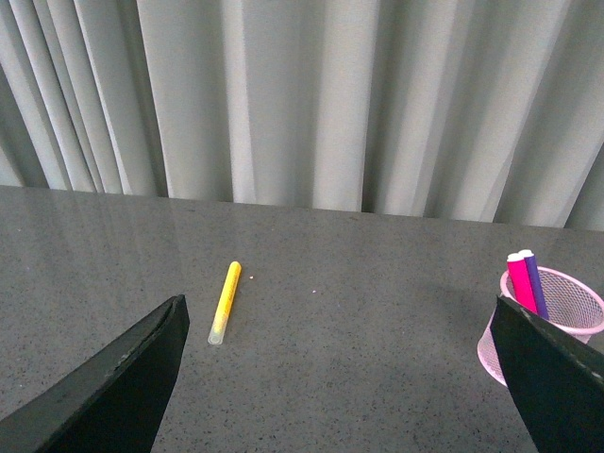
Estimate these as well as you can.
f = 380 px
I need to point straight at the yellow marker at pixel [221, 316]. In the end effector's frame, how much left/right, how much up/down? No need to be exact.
101 mm to the left / 230 mm down
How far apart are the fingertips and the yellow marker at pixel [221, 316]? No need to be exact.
353 mm
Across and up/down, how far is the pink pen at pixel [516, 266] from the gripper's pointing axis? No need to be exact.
180 mm to the right / 121 mm down
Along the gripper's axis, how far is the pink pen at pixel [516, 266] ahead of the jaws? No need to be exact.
192 mm
